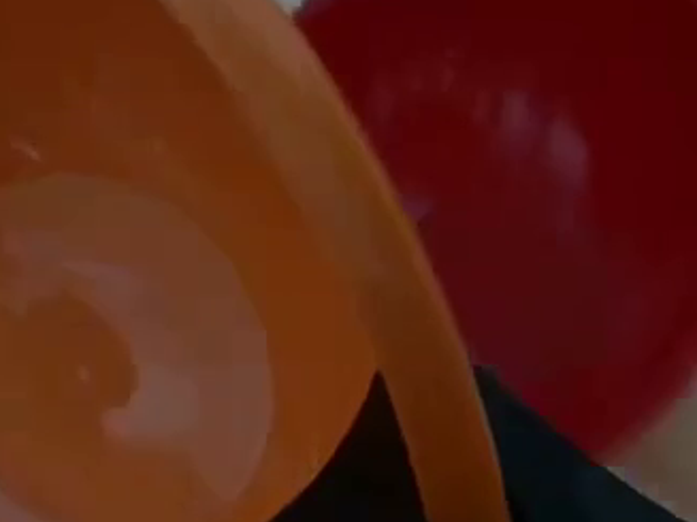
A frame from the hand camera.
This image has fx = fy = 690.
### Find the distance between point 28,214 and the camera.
14.6cm.

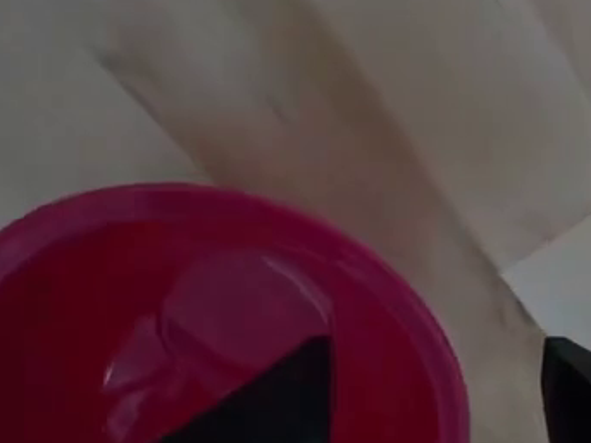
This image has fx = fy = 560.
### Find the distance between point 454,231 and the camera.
15.5cm.

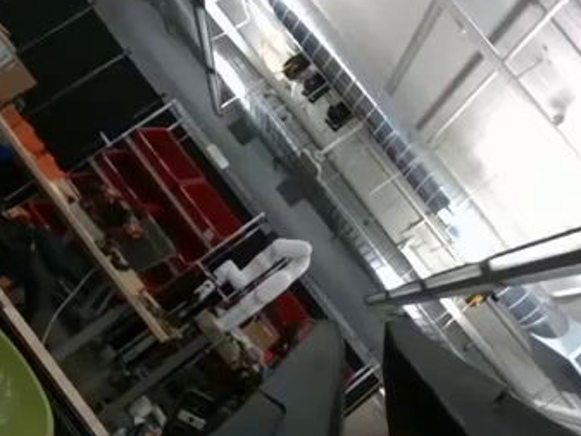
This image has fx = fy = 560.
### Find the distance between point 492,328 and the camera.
442.6cm.

